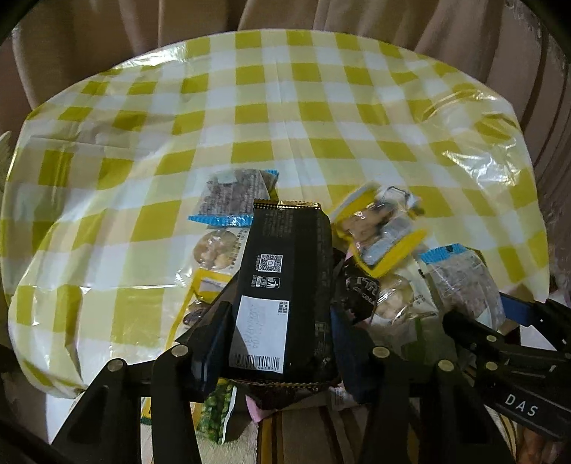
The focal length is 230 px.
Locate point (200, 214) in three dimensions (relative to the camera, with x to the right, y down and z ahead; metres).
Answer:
(-0.079, -0.017, 0.204)

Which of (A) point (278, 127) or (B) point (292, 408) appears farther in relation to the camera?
(A) point (278, 127)

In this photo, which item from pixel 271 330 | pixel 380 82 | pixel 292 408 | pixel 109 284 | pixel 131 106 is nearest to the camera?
pixel 271 330

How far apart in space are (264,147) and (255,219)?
189mm

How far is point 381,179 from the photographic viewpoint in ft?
0.891

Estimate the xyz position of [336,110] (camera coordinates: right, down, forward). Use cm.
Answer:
(9.3, -22.0, 36.8)

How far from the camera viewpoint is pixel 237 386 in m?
0.129

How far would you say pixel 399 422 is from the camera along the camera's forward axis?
0.040 m

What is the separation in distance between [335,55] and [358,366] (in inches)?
21.23

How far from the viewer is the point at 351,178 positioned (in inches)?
10.63

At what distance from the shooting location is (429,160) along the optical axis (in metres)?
0.310

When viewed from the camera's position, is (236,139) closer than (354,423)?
No

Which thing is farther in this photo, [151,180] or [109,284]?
[151,180]

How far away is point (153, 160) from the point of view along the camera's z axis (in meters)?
0.300

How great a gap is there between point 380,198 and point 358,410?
18.1 centimetres

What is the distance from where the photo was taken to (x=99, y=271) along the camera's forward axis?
0.611 ft

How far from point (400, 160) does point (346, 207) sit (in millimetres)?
179

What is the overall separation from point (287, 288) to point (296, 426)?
0.100 meters

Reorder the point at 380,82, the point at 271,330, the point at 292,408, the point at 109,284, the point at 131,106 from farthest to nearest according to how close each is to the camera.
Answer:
the point at 380,82 → the point at 131,106 → the point at 109,284 → the point at 292,408 → the point at 271,330

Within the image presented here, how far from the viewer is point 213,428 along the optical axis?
0.098m

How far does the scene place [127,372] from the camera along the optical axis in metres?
0.058

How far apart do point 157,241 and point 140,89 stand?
0.353 meters

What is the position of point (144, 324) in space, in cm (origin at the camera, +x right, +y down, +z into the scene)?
(-12.2, 7.8, 16.0)
